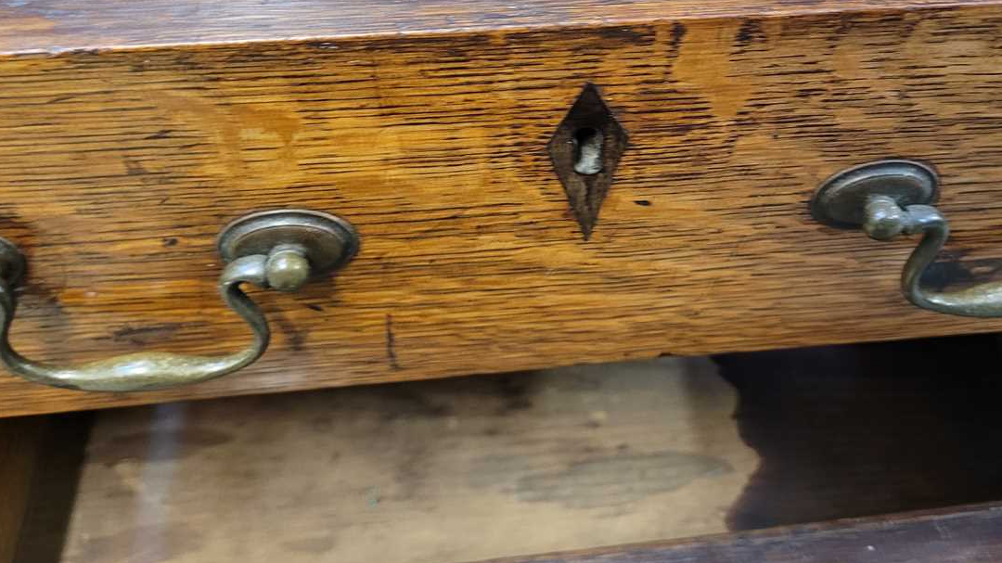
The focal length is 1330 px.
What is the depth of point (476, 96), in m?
0.338
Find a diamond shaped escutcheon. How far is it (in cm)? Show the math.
Location: (587, 155)
Endpoints: (582, 236), (591, 84)
Span in pixels = √((591 - 582)² + (236 - 84)²) = 152 px
True span ≈ 4.1 cm
Distance = focal length · true span / span in pixels = 1330 · 4.1 / 152 = 35.9 cm
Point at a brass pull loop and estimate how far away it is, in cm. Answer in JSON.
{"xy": [917, 213], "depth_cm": 36.7}
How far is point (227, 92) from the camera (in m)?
0.327
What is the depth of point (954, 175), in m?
0.382
